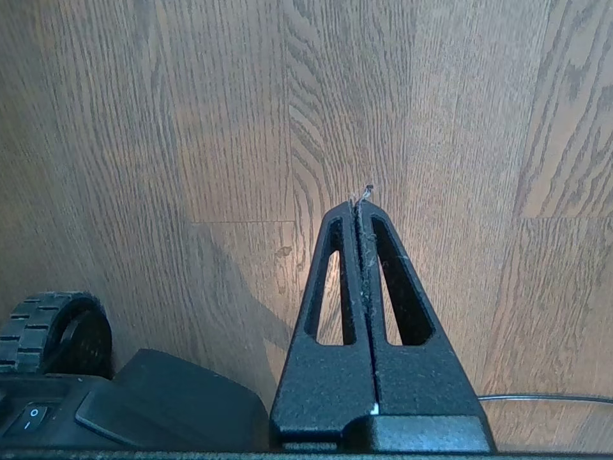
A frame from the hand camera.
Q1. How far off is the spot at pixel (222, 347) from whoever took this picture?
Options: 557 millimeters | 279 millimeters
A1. 557 millimeters

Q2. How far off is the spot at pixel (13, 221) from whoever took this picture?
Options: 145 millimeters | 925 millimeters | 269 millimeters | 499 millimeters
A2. 499 millimeters

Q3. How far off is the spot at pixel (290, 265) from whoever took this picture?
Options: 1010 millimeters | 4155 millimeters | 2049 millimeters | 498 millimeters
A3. 498 millimeters

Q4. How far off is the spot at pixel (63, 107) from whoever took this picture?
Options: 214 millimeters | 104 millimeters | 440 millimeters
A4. 440 millimeters

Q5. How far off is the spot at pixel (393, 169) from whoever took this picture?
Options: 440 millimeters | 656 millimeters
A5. 440 millimeters

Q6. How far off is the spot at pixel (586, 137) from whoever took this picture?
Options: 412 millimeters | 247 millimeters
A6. 412 millimeters

